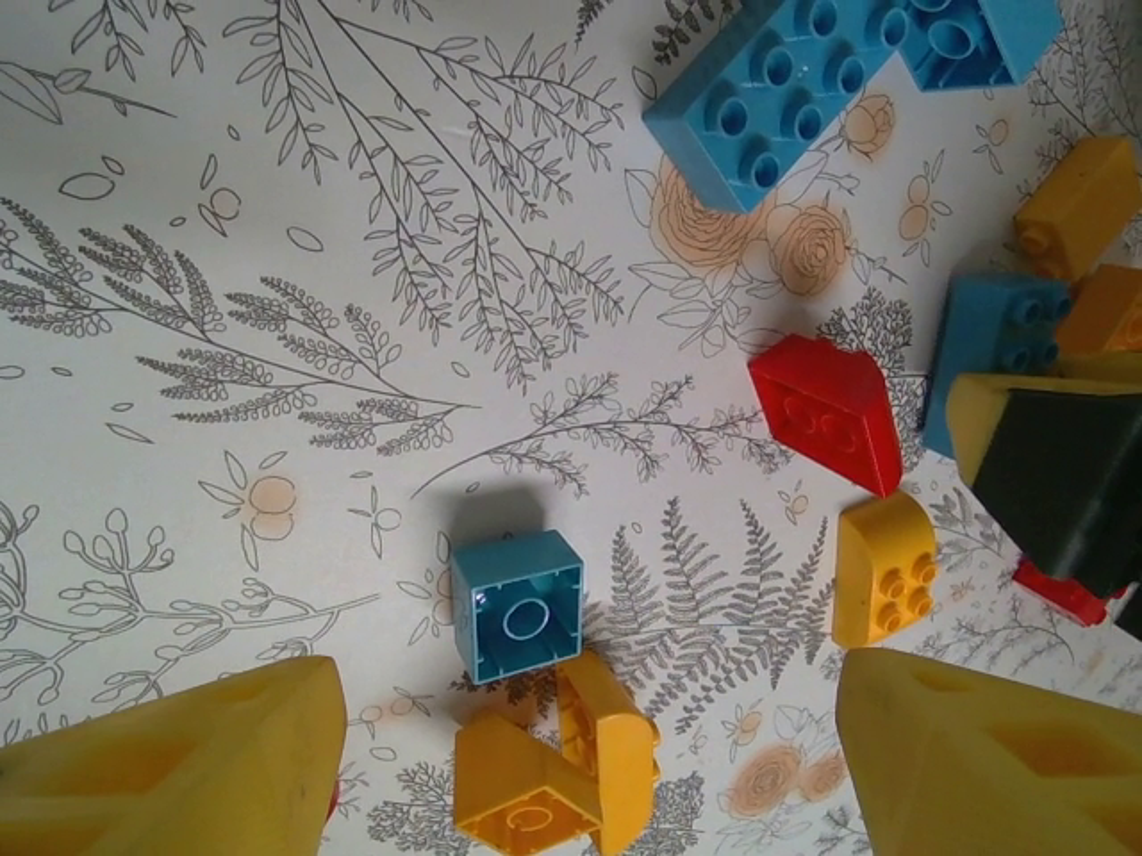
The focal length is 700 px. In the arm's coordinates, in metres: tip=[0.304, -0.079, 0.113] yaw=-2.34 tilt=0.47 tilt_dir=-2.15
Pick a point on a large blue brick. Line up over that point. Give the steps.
Large blue brick: pixel (786, 91)
Going straight down, the gripper lands at: (410, 440)
Gap right in the image ≈ 0.094 m
Gap up in the image ≈ 0.081 m
Image right, in the arm's axes = (cos(yaw), sin(yaw)) = (cos(-2.34), sin(-2.34)) = (-0.696, -0.718)
Image up, in the arm's axes = (-sin(yaw), cos(yaw)) = (0.718, -0.696)
Move = gap right · image right + gap up · image up = 0.094 · (-0.696, -0.718) + 0.081 · (0.718, -0.696) = (-0.007, -0.124) m
New position = tip + move = (0.304, -0.079) + (-0.007, -0.124) = (0.297, -0.203) m
Distance to move = √((-0.007)² + (-0.124)²) = 0.124 m
Already lined up (within 0.02 m)? 0.124 ≥ 0.02, so no
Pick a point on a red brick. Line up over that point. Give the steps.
Red brick: pixel (827, 411)
Going straight down, the gripper lands at: (410, 440)
Gap right in the image ≈ 0.112 m
Gap up in the image ≈ -0.002 m
Image right, in the arm's axes = (cos(yaw), sin(yaw)) = (cos(-2.34), sin(-2.34)) = (-0.696, -0.718)
Image up, in the arm's axes = (-sin(yaw), cos(yaw)) = (0.718, -0.696)
Move = gap right · image right + gap up · image up = 0.112 · (-0.696, -0.718) + (-0.002) · (0.718, -0.696) = (-0.079, -0.079) m
New position = tip + move = (0.304, -0.079) + (-0.079, -0.079) = (0.225, -0.158) m
Distance to move = √((-0.079)² + (-0.079)²) = 0.112 m
Already lined up (within 0.02 m)? 0.112 ≥ 0.02, so no
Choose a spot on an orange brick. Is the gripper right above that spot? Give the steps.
Orange brick: pixel (887, 566)
Going straight down, the gripper lands at: (410, 440)
Gap right in the image ≈ 0.165 m
Gap up in the image ≈ -0.076 m
Image right, in the arm's axes = (cos(yaw), sin(yaw)) = (cos(-2.34), sin(-2.34)) = (-0.696, -0.718)
Image up, in the arm's axes = (-sin(yaw), cos(yaw)) = (0.718, -0.696)
Move = gap right · image right + gap up · image up = 0.165 · (-0.696, -0.718) + (-0.076) · (0.718, -0.696) = (-0.169, -0.066) m
New position = tip + move = (0.304, -0.079) + (-0.169, -0.066) = (0.135, -0.145) m
Distance to move = √((-0.169)² + (-0.066)²) = 0.181 m
Lined up (within 0.02 m)? 0.181 ≥ 0.02, so no
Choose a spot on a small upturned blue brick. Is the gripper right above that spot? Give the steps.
Small upturned blue brick: pixel (520, 601)
Going straight down, the gripper lands at: (410, 440)
Gap right in the image ≈ 0.021 m
Gap up in the image ≈ -0.043 m
Image right, in the arm's axes = (cos(yaw), sin(yaw)) = (cos(-2.34), sin(-2.34)) = (-0.696, -0.718)
Image up, in the arm's axes = (-sin(yaw), cos(yaw)) = (0.718, -0.696)
Move = gap right · image right + gap up · image up = 0.021 · (-0.696, -0.718) + (-0.043) · (0.718, -0.696) = (-0.045, 0.015) m
New position = tip + move = (0.304, -0.079) + (-0.045, 0.015) = (0.259, -0.064) m
Distance to move = √((-0.045)² + 0.015²) = 0.047 m
Lined up (within 0.02 m)? 0.047 ≥ 0.02, so no
